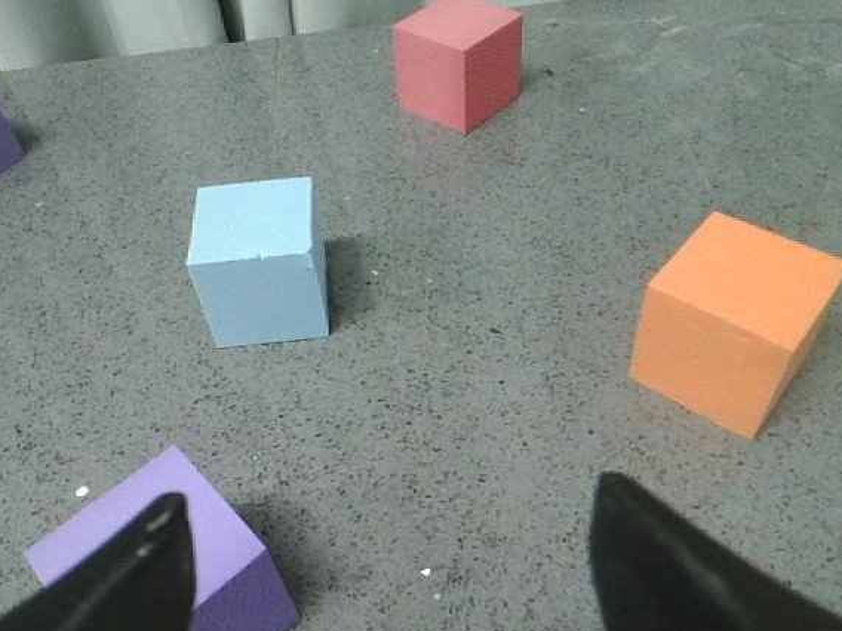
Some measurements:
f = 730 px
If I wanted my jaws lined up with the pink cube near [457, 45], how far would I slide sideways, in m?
Right 0.039 m

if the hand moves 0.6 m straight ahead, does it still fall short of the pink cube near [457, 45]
No

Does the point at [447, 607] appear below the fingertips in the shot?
Yes

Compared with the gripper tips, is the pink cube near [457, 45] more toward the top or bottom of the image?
Top

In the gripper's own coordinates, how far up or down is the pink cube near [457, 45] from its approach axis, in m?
Up 0.082 m

